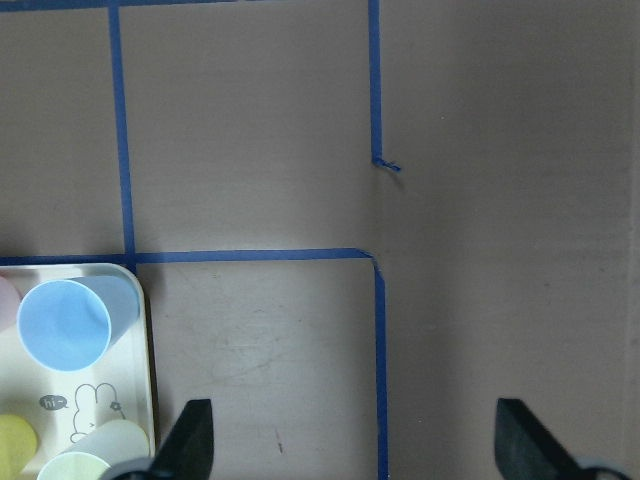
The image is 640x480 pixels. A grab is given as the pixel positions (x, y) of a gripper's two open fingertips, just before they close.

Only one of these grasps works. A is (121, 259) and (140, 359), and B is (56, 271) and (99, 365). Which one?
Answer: B

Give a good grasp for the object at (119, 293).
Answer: [[58, 270], [107, 362]]

